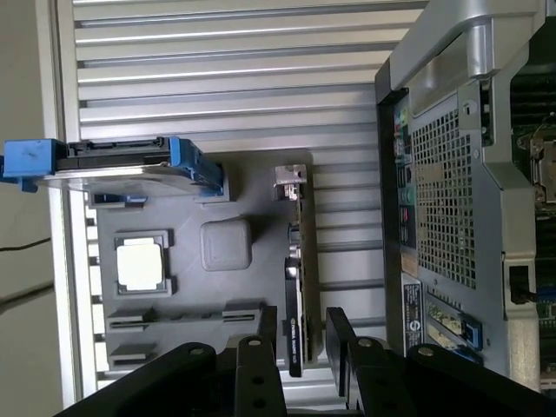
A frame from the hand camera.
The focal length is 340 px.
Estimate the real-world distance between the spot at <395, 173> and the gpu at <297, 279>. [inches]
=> 5.6
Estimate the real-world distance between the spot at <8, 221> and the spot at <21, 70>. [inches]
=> 20.8
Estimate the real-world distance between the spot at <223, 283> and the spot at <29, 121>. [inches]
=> 48.6
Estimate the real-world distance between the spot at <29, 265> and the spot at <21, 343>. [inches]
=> 11.4
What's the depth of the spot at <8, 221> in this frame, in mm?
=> 1197
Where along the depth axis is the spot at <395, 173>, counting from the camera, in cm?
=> 32.1
